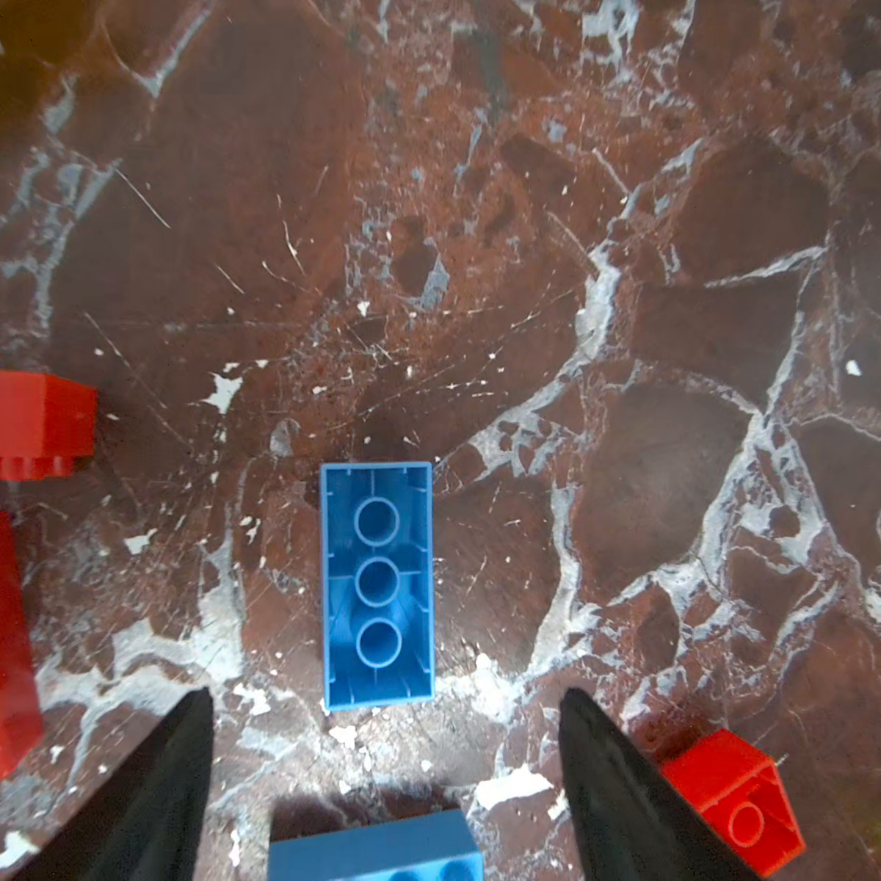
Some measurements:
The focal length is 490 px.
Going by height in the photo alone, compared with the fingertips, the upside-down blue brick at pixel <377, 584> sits higher.
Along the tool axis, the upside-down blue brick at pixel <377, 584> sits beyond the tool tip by 4.8 cm.
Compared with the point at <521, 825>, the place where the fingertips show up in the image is higher.
